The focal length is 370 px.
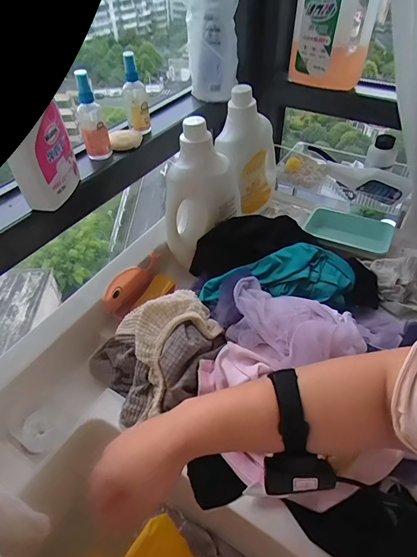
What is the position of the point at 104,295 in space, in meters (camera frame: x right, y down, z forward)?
(-0.185, 0.030, 0.653)

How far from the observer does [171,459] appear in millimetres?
363

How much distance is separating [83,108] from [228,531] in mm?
694

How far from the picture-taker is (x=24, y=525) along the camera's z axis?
0.428 m

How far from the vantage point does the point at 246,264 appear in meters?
0.648

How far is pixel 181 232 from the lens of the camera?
2.355 ft

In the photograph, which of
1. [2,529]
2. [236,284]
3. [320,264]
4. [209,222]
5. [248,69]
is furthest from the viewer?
[248,69]

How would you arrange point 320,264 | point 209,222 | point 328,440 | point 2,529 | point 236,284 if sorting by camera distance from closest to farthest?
1. point 328,440
2. point 2,529
3. point 236,284
4. point 320,264
5. point 209,222

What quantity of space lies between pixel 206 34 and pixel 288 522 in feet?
2.740

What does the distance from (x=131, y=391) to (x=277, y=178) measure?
62.0 cm

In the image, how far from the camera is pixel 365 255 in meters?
0.716

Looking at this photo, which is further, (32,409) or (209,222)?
(209,222)

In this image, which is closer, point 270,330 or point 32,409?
point 270,330

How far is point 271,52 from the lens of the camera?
2.839ft

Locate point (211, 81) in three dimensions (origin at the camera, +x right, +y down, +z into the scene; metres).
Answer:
(0.006, -0.421, 0.784)

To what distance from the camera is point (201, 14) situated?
69.4 cm

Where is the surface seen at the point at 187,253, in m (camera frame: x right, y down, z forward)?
(-0.043, -0.051, 0.745)

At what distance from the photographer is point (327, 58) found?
0.786m

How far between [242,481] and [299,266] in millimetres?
346

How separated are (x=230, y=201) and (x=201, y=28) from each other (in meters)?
0.339

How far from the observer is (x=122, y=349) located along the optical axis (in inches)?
24.25

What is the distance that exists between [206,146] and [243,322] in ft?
1.015

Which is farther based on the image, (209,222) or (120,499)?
(209,222)
